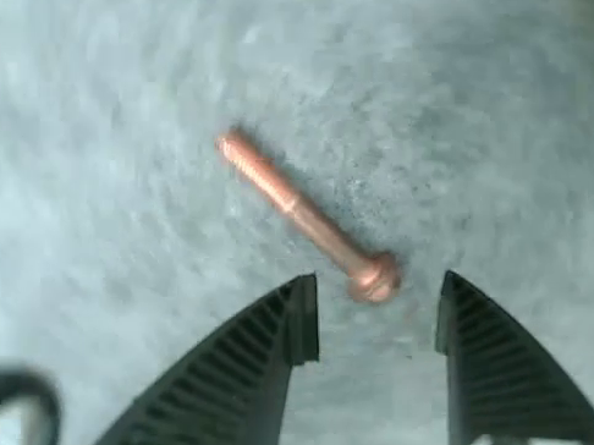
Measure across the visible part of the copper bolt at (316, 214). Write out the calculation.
True size ≈ 7.9 cm
Edges: (236, 127), (391, 295)
Size in pixels = √((391 - 236)² + (295 - 127)²) = 229 px
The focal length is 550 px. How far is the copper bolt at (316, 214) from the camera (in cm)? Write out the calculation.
Depth = focal length · true size / size in pixels = 550 · 7.9 / 229 = 19.0 cm
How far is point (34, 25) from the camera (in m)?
0.159
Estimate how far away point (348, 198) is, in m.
0.183
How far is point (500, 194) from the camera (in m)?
0.183
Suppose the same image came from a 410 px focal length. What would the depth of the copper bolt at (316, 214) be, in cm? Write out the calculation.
Depth = focal length · true size / size in pixels = 410 · 7.9 / 229 = 14.1 cm
